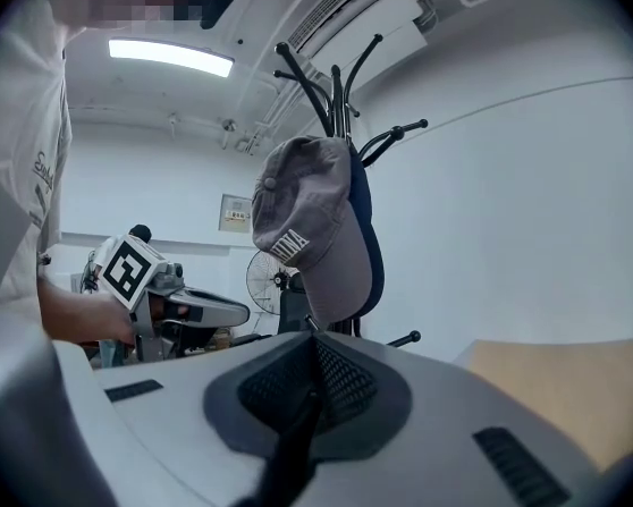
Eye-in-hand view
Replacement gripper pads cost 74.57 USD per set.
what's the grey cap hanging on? a black coat rack
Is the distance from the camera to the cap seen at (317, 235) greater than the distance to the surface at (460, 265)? No
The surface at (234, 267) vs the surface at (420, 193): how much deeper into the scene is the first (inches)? About 52.2 in
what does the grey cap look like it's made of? It looks like it's made of fabric.
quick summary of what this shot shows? A gripper's view of a grey cap and a navy cap hanging on a black coat rack in a white-walled room, with a person at left holding another gripper device that has a black-and-white marker on it.
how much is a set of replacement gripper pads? 74.57 USD
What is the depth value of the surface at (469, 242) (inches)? About 31.5 in
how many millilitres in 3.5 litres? 3500 millilitres
